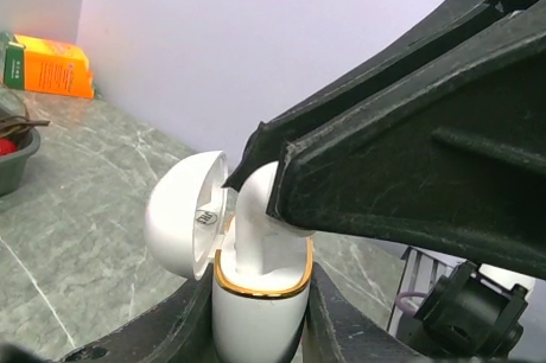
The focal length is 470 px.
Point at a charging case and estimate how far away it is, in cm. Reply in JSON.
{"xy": [258, 304], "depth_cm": 9.6}
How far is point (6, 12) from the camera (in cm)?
72.8
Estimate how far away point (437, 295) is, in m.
0.45
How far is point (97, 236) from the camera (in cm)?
52.3
